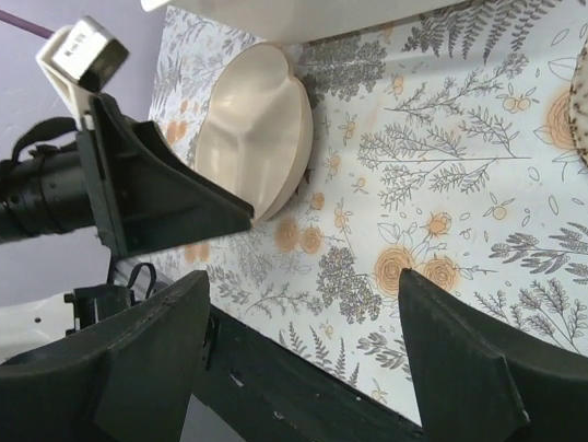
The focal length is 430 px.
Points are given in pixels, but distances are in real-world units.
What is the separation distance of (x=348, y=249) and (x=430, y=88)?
0.156 meters

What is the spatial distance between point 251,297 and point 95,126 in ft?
0.948

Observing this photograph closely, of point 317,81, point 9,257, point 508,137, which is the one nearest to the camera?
point 508,137

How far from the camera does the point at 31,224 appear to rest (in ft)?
0.998

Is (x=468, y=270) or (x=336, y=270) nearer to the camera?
(x=468, y=270)

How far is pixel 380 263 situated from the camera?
365 mm

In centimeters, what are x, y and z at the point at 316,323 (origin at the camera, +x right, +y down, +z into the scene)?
(2.2, 9.9, 41.5)

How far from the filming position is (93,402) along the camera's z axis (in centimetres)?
7.0

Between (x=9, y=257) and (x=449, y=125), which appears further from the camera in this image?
(x=9, y=257)

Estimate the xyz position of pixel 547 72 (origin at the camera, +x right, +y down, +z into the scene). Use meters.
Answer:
(0.168, -0.098, 0.277)

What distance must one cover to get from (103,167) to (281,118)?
227 mm

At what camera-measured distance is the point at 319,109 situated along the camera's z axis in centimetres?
44.6

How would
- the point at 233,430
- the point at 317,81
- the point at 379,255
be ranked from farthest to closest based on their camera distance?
the point at 233,430 > the point at 317,81 > the point at 379,255

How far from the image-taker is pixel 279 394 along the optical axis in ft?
1.460

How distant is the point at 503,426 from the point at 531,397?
1.2cm

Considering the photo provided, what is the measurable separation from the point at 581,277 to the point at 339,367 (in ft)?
0.700

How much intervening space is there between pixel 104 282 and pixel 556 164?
817 mm

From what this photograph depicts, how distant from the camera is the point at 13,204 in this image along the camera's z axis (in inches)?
11.65

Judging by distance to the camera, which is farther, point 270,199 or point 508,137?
point 270,199

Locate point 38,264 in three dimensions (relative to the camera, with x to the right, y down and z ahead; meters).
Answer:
(-0.457, 0.077, 0.778)

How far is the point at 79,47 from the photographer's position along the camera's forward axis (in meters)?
0.292

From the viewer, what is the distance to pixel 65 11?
73.6 cm

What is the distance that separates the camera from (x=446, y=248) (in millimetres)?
320
